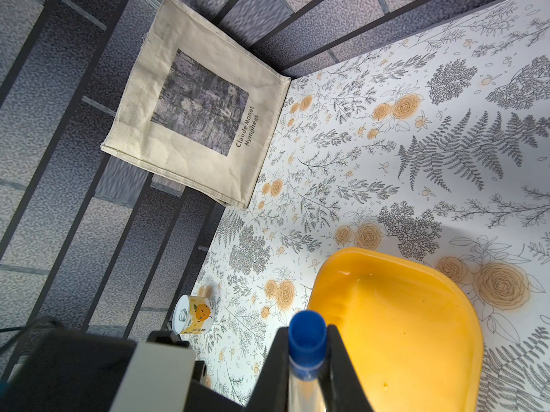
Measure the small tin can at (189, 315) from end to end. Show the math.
True size ≈ 9.2 cm
Edge pixels: (172, 315), (213, 315)
Apparent size = 213 - 172 = 41 px
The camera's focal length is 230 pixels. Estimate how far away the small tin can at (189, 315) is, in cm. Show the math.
Distance from the camera = focal length · true size / apparent size = 230 · 9.2 / 41 = 51.6 cm
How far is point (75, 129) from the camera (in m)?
0.492
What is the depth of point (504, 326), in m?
0.204
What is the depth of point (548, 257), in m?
0.199
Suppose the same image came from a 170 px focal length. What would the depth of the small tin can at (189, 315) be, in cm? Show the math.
Distance from the camera = focal length · true size / apparent size = 170 · 9.2 / 41 = 38.1 cm
